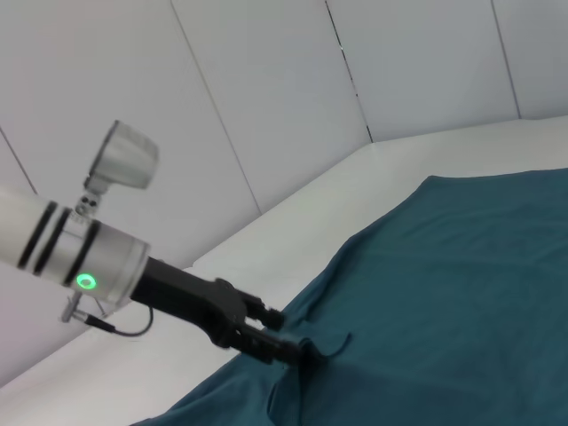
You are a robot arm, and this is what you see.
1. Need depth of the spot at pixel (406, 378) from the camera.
48.8 centimetres.
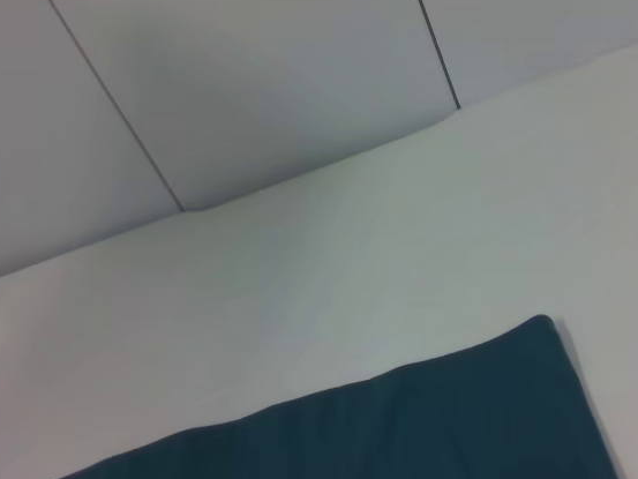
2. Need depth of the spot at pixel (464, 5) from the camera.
73.4 centimetres.
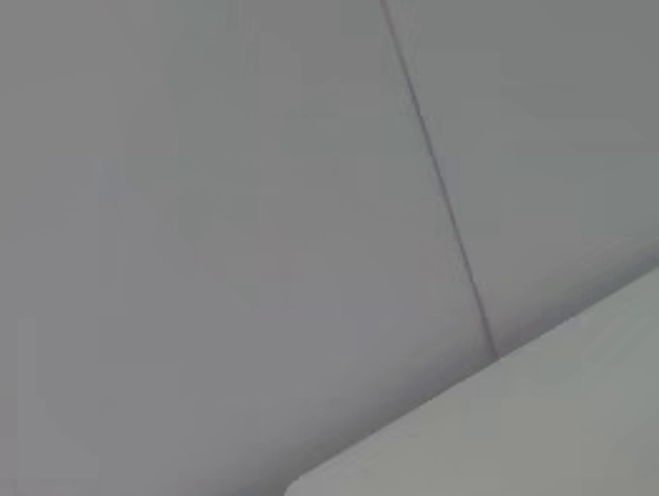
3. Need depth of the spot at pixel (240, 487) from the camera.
105.0 centimetres.
